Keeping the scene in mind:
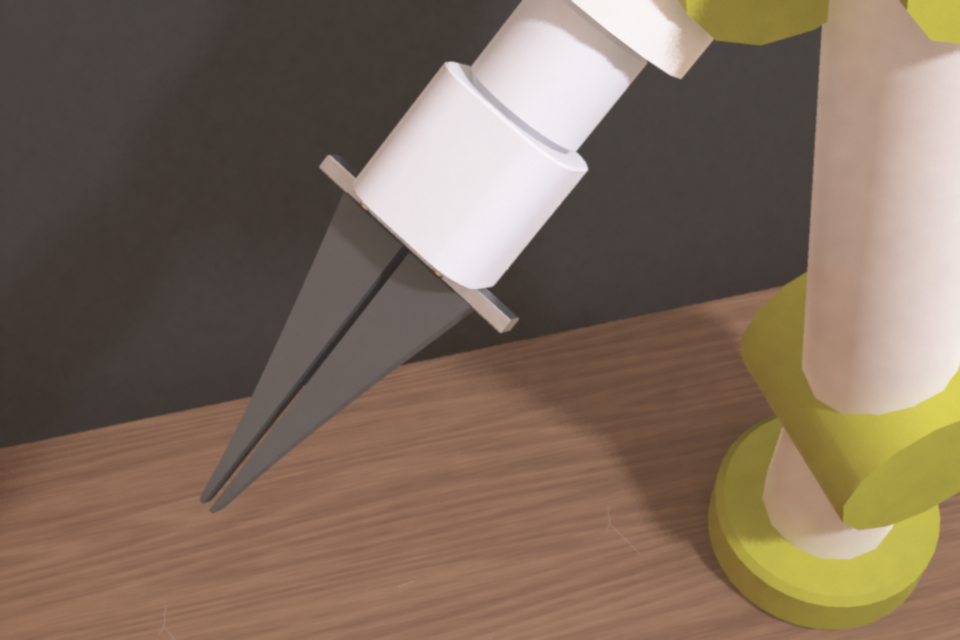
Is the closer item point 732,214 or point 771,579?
point 771,579

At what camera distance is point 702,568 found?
846mm

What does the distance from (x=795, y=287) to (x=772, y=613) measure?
0.630 ft

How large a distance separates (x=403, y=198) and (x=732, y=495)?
0.367m

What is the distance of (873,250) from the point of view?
59.0cm

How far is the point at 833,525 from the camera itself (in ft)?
2.568

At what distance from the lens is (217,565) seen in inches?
33.11

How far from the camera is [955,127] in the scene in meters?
0.522

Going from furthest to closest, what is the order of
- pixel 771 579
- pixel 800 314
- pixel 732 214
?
pixel 732 214, pixel 771 579, pixel 800 314

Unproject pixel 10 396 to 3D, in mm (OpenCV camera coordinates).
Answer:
(-277, 45, 942)

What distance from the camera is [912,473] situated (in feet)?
2.329

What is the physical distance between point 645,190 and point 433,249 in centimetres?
43.5

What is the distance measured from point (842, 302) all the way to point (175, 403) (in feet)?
1.620

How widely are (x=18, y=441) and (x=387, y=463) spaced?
0.254 meters

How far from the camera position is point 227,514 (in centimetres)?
85.8

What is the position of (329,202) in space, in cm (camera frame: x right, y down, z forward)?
(-8.2, -6.4, 87.5)

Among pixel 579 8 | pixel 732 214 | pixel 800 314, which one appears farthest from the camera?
pixel 732 214

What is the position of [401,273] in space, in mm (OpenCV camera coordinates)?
(-27, -16, 547)

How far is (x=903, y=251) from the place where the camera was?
58.3 cm

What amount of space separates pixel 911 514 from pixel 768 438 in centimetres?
11.5

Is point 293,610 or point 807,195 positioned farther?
point 807,195

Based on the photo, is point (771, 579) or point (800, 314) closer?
point (800, 314)

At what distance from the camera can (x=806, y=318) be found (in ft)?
2.235
